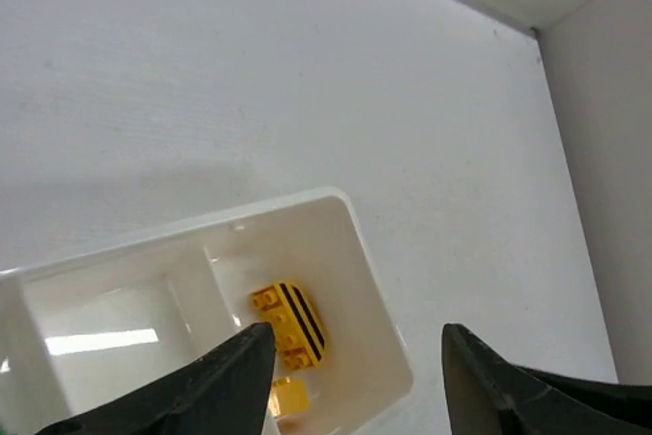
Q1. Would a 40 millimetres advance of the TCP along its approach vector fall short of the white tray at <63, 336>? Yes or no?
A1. Yes

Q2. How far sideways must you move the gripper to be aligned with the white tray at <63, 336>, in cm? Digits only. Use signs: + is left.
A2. 17.1

